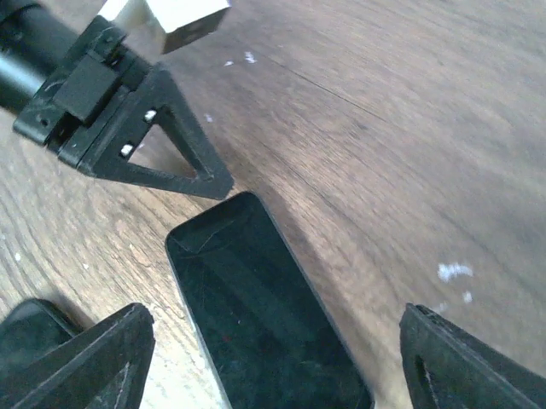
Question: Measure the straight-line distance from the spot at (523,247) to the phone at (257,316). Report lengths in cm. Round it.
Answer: Around 17 cm.

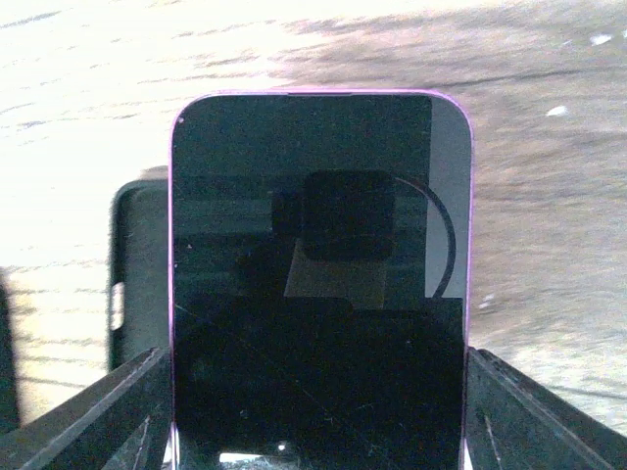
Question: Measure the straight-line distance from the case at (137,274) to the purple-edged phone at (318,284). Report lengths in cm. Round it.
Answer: Around 11 cm.

